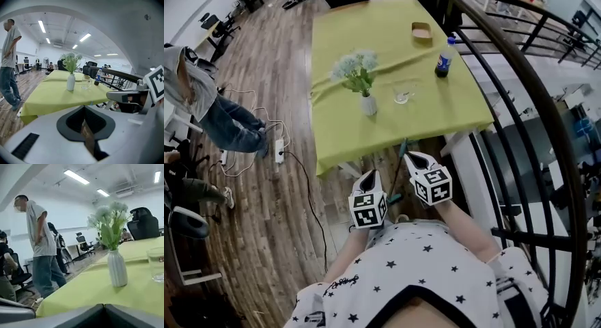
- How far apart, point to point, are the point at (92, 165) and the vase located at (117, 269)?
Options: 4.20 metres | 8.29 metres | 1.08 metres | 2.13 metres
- 4.20 metres
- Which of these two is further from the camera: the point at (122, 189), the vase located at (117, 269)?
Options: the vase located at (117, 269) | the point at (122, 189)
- the point at (122, 189)
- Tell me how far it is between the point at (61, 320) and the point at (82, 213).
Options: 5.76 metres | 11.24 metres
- 5.76 metres
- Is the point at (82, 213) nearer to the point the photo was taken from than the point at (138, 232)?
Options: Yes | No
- No
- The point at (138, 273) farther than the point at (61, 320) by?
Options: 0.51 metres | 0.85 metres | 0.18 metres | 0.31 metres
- 0.31 metres
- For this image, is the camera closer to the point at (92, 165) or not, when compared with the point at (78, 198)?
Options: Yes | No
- Yes
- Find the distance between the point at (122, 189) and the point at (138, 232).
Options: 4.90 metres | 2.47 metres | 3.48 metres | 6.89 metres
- 4.90 metres
